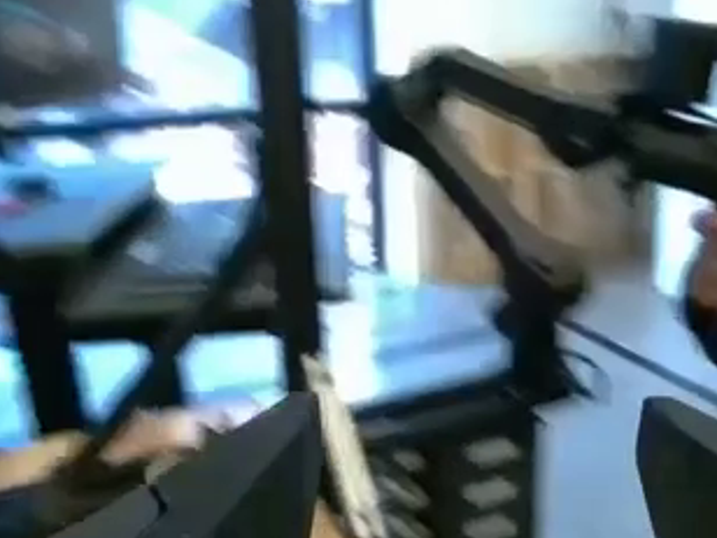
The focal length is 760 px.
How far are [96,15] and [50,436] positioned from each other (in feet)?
2.266

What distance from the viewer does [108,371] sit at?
0.962 meters

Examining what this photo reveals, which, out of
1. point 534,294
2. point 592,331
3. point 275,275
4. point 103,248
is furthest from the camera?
point 592,331

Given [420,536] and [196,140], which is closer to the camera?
[420,536]

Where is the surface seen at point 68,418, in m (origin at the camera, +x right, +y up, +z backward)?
(-0.363, -0.188, -0.963)

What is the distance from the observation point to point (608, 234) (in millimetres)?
3949

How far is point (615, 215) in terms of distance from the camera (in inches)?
154.29

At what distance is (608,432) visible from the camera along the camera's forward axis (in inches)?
90.16

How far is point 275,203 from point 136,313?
39.7 cm

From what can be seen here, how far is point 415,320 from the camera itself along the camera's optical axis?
10.550 feet

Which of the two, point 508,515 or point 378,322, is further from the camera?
point 378,322

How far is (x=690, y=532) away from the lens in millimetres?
87

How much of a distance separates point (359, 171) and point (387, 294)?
0.597 m

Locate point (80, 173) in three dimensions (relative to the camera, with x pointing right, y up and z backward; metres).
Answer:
(-0.451, 0.154, -1.264)

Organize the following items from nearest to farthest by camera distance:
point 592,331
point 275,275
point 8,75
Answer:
point 275,275 → point 8,75 → point 592,331

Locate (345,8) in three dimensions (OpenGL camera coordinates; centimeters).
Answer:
(-5.0, 114.0, -335.1)

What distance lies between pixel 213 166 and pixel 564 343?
273.6 cm

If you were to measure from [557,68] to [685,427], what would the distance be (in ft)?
12.275

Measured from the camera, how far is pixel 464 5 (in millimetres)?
3366

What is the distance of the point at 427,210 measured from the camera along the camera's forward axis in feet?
11.868

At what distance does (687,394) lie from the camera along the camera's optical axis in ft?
8.157

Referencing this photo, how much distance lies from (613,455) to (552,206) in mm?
1896

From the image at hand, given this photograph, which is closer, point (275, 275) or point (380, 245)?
point (275, 275)
